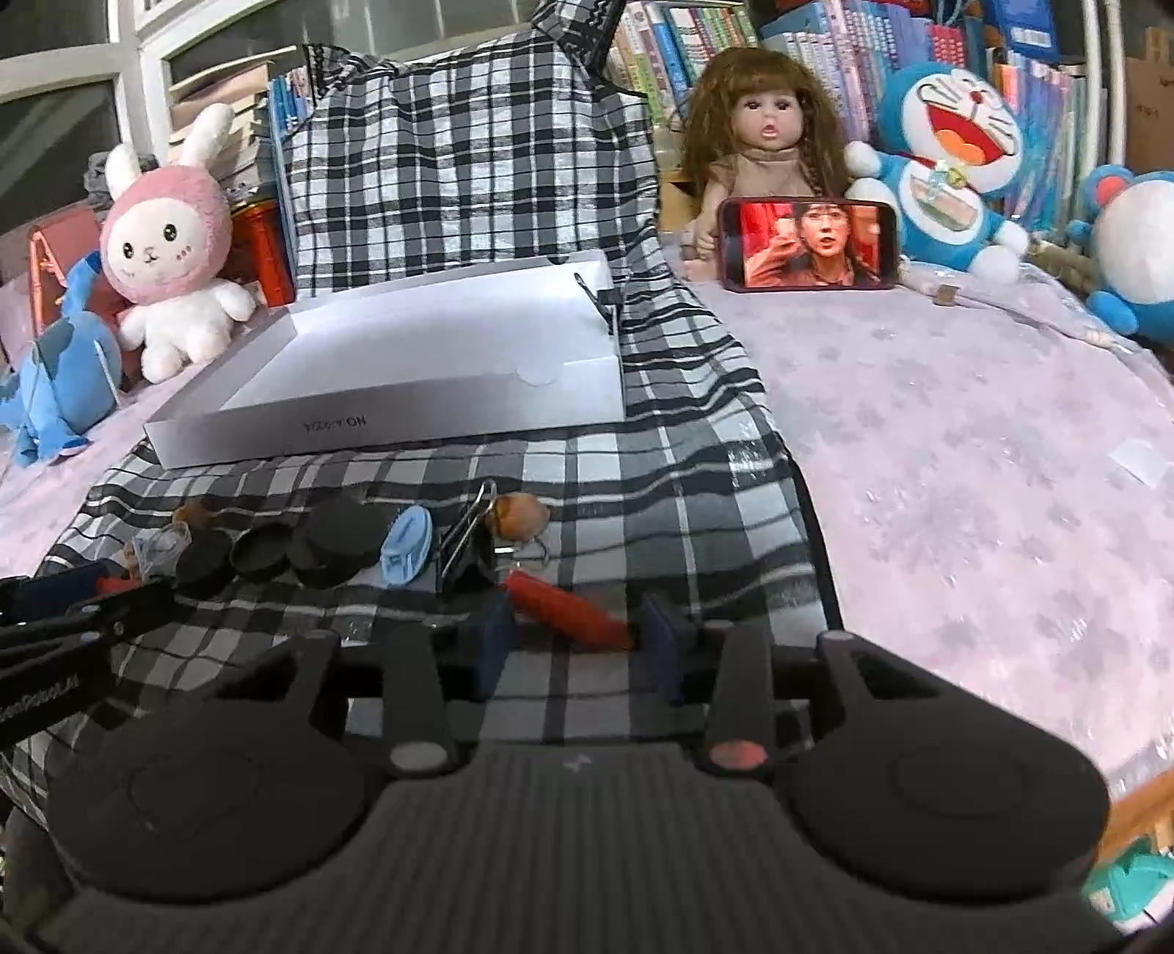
Q: In the actual world, the doll at (764, 130) is how far from the shallow white box at (503, 346)? (Unit: m) Just the number.
A: 0.313
Q: Planning a pinch grasp: is the acorn at (515, 518) narrower than the 0.009 meters finger gap?
A: no
Q: distance from camera to the acorn at (515, 518)? (Unit: m) Just the number.
A: 0.198
Q: Could you work out the distance between the phone at (808, 243) and the acorn at (515, 518)? (Unit: m) Just the number.
A: 0.363
